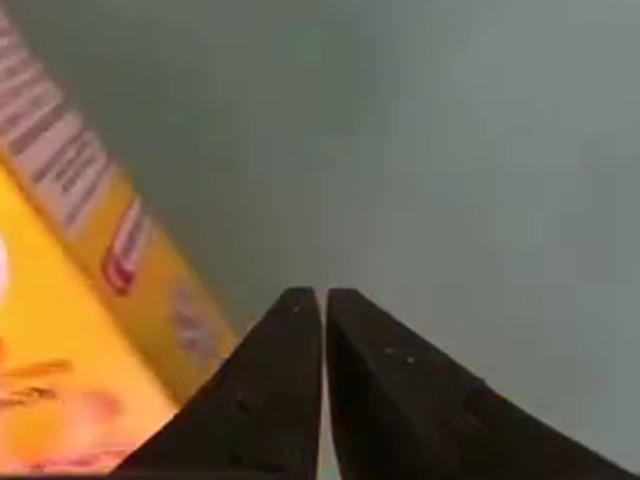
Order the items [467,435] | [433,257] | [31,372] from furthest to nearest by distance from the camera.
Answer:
1. [433,257]
2. [31,372]
3. [467,435]

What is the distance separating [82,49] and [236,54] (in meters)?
0.03

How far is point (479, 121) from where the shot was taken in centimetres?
13.8

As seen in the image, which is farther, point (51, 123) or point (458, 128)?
point (458, 128)

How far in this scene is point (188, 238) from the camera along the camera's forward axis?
0.455ft

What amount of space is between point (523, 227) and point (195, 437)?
0.10m

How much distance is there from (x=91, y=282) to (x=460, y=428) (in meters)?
0.05

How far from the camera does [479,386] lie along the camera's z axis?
0.08m

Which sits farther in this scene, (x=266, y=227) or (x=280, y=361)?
(x=266, y=227)

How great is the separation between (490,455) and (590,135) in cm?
9.3

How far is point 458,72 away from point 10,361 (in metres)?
0.09

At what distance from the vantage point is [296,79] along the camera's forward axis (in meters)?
0.13

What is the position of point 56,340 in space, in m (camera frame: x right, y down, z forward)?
(-0.034, 0.013, 0.094)

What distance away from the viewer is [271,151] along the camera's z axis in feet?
0.44

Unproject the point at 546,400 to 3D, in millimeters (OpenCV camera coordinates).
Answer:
(45, 32, 158)

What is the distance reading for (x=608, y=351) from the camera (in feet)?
0.51

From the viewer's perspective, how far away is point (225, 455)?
6.1 cm

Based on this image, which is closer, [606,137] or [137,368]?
[137,368]

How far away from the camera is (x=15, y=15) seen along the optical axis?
12.0cm

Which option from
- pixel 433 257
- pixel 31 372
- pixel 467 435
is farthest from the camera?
pixel 433 257

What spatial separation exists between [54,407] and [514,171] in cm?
9.0

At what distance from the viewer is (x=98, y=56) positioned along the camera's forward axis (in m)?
0.12

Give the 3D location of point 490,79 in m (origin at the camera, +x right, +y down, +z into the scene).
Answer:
(0.030, -0.029, 0.136)
